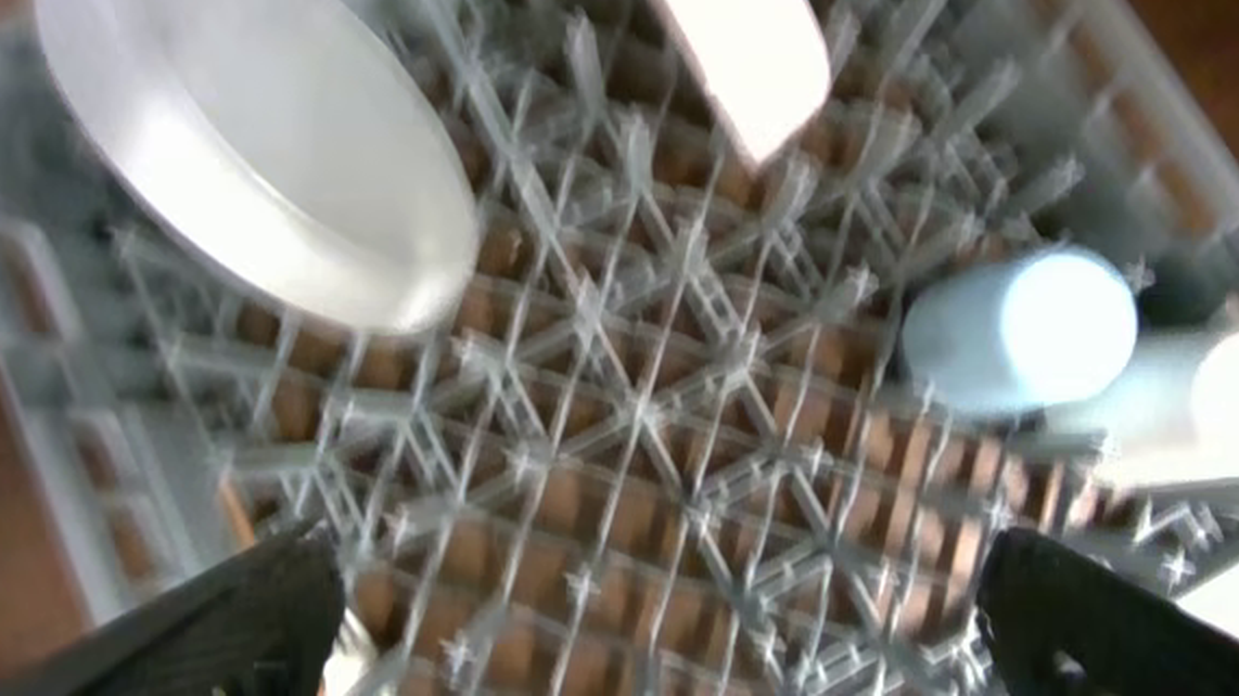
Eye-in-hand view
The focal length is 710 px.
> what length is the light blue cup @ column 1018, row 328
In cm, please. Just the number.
10.4
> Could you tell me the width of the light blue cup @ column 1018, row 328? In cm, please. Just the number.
6.2
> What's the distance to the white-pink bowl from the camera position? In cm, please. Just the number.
28.2
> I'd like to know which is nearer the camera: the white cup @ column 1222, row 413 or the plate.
plate
